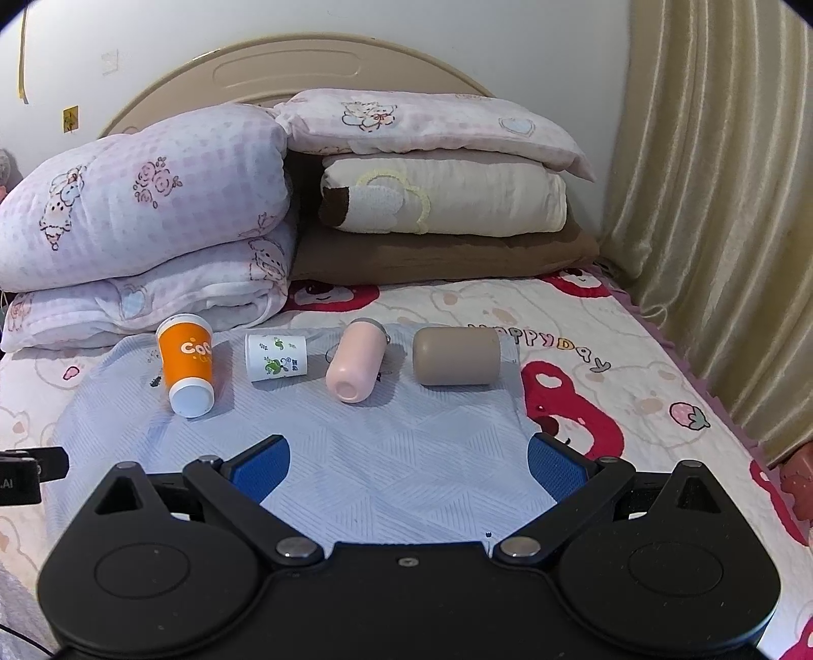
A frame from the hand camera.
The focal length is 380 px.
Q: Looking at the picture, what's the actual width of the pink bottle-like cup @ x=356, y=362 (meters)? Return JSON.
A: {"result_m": 0.06}
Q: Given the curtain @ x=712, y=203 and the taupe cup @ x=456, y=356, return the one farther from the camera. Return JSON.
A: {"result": "curtain"}
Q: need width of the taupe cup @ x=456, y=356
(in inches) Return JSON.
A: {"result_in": 3}
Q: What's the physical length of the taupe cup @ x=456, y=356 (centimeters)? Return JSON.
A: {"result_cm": 11}
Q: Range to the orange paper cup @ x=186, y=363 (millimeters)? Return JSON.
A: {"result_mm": 420}
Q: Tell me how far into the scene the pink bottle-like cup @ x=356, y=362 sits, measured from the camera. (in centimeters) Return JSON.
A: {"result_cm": 45}
